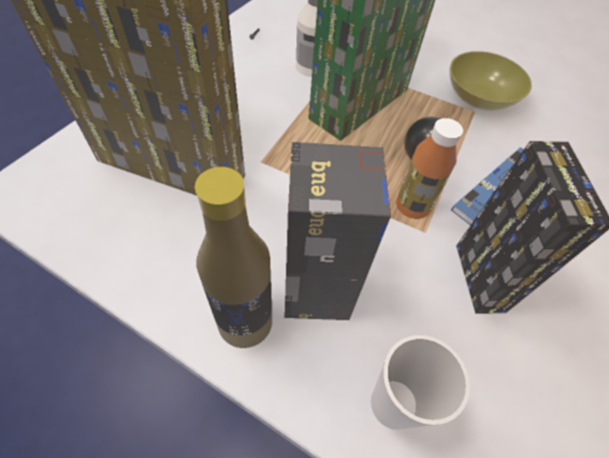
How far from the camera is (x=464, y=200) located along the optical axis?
543 mm

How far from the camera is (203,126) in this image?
16.64 inches

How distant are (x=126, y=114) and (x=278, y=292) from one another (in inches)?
10.32

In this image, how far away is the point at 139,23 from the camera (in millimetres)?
349

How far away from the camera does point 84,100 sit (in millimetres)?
463

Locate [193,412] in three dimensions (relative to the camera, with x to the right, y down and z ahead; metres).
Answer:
(-0.294, 0.489, 1.071)

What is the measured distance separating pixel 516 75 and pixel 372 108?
269 mm

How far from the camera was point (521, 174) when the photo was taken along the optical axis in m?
0.376

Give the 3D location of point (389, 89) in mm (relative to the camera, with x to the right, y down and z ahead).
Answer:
(132, -215, 628)

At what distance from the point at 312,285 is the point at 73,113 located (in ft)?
1.178

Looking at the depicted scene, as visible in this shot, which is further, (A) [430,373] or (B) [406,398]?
(B) [406,398]

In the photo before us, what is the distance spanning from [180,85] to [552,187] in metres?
0.344

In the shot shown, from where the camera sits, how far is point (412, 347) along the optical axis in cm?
34.6

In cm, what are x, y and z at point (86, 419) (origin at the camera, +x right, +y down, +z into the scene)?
(-56.5, 49.6, 104.9)

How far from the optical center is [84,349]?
114.8 cm

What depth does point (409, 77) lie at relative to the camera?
2.169ft

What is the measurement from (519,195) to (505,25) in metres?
0.624

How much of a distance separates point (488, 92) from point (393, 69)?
20.6cm

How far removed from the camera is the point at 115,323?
1.196 meters
